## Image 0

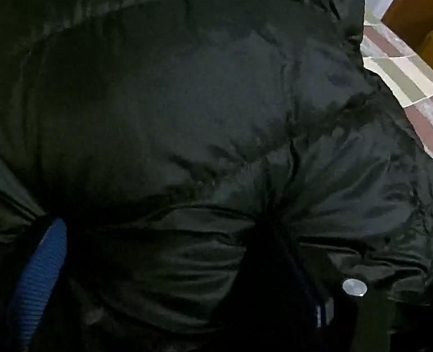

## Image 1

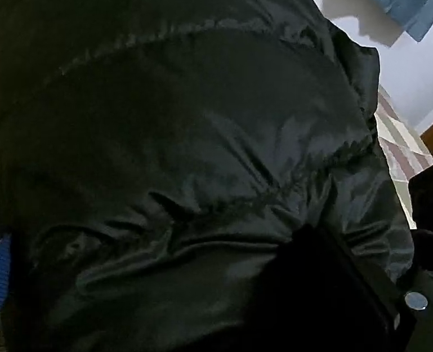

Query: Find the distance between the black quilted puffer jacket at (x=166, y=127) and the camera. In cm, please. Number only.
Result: 9.9
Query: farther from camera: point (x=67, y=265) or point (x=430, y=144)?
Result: point (x=430, y=144)
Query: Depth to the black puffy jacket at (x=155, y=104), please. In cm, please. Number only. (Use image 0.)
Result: 10.0
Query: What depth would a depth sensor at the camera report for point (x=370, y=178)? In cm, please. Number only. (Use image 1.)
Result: 12.8
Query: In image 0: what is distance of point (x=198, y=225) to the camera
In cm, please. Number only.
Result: 10.2
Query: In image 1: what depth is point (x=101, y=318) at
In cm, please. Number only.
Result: 8.7
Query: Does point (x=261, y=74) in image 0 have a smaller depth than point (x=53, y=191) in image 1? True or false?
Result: false
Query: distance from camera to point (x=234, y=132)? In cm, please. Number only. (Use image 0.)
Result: 10.8
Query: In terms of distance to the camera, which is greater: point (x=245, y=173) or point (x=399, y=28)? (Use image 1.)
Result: point (x=399, y=28)
